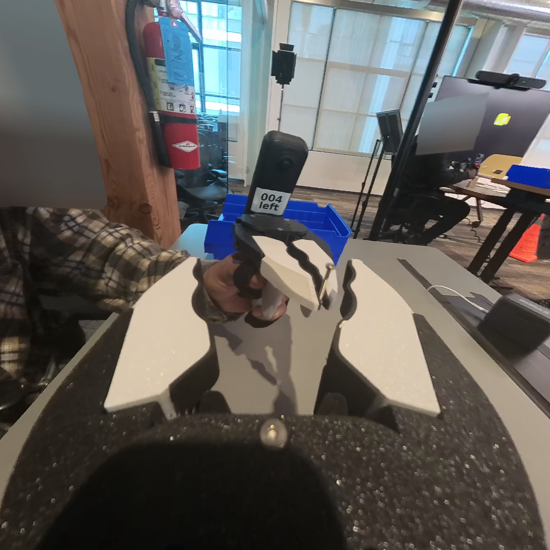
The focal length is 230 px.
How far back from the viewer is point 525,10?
301.5 cm

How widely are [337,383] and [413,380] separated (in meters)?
0.021

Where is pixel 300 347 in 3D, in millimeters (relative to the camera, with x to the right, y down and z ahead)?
(37, 104, 331)

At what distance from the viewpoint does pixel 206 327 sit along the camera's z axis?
0.079 meters

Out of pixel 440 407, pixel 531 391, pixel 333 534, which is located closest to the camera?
pixel 333 534

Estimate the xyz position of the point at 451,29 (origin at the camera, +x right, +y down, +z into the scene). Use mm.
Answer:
(670, -932, 874)

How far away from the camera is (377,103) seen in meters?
4.155

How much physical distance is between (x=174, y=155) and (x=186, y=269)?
2.198ft

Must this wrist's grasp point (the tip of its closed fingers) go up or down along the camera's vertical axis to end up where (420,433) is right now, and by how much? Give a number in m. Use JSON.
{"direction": "down", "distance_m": 0.046}

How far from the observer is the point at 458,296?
0.496 meters

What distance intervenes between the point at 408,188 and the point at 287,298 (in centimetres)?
238.1

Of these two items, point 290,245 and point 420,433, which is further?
point 290,245

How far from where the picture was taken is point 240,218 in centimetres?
23.5

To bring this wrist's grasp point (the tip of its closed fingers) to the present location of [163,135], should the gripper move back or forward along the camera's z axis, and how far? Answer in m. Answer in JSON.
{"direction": "forward", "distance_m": 0.474}

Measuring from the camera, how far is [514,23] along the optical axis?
3319mm

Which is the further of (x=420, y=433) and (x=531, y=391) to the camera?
(x=531, y=391)

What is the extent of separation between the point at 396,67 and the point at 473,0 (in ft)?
3.433

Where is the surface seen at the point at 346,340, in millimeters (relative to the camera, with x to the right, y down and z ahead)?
(24, 22, 76)

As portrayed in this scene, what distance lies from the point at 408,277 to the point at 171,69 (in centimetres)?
73.7

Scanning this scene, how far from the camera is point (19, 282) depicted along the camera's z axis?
0.291 m

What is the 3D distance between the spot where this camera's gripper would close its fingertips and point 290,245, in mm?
70

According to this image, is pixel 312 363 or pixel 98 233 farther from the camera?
pixel 98 233

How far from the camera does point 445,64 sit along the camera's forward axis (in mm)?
3824

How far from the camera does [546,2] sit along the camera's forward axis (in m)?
2.962

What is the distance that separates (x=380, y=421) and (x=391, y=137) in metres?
2.078

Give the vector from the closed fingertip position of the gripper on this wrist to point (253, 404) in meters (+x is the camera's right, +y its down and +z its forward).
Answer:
(-0.024, 0.153, 0.112)

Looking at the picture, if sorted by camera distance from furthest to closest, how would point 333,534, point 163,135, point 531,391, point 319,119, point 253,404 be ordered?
point 319,119
point 163,135
point 531,391
point 253,404
point 333,534
